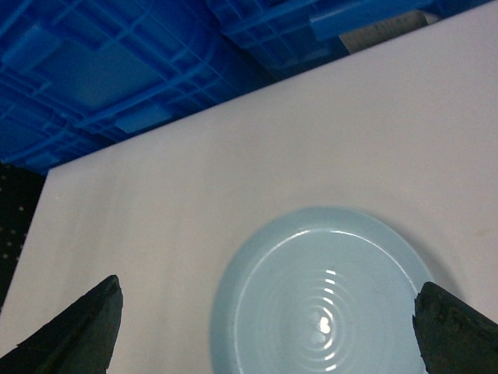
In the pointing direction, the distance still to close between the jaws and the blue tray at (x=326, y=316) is 11.1 cm.
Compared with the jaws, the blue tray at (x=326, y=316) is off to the right.
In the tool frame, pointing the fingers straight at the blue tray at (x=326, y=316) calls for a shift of 5.7 cm right and 13.0 cm down.
